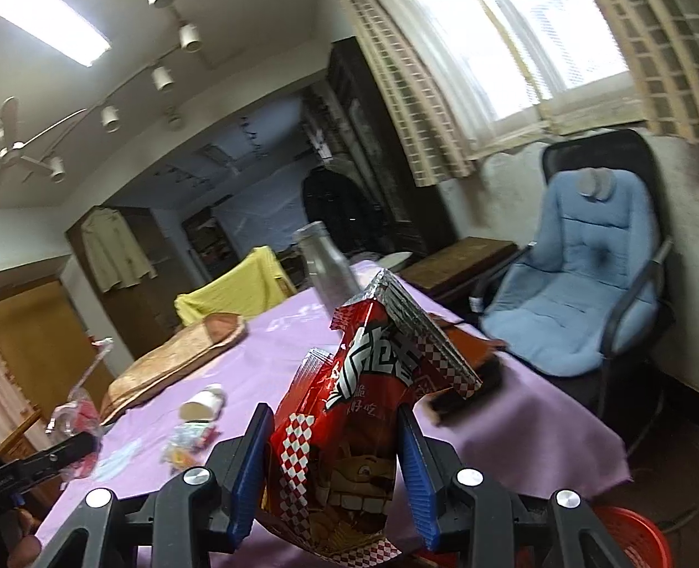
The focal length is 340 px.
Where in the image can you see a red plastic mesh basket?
(638, 542)

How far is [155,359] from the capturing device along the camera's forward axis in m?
0.95

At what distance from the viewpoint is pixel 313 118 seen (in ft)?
12.84

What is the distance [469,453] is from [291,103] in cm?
434.3

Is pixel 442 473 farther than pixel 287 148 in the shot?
No

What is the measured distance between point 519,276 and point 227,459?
44.73 inches

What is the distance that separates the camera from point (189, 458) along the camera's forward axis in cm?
42.2

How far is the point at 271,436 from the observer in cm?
10.1

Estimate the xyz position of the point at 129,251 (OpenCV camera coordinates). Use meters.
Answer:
(-1.777, -0.317, 2.351)

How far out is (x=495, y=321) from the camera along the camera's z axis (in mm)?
971

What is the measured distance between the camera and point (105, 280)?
229.5cm

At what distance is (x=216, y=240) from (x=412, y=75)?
4.82 metres

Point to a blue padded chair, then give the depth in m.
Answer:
[577, 276], 0.908 m

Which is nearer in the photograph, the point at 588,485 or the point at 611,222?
the point at 588,485

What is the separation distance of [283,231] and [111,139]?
3606mm

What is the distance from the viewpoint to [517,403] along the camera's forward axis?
0.26m

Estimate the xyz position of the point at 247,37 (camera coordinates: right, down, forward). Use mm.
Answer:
(-714, -1852, 1954)

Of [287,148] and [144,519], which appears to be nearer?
[144,519]

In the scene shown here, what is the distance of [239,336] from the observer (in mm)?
1009
